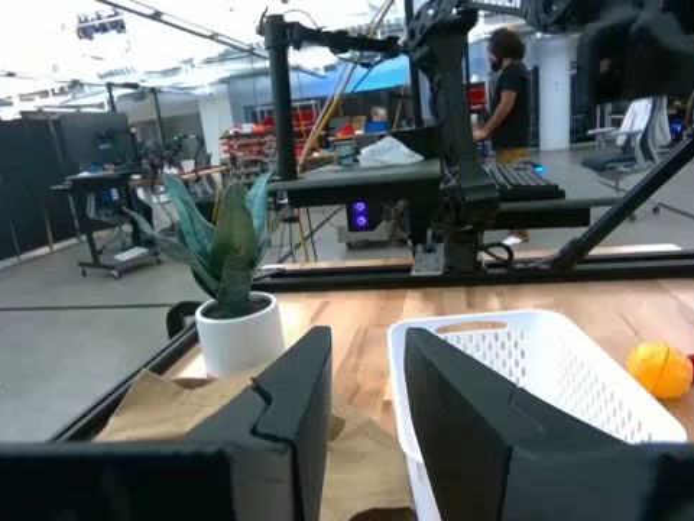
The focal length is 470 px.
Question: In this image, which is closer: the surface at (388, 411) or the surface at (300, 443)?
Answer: surface at (300, 443)

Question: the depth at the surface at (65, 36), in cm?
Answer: 436.9

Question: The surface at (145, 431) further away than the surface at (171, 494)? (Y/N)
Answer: Y

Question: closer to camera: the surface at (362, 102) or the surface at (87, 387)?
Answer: surface at (87, 387)

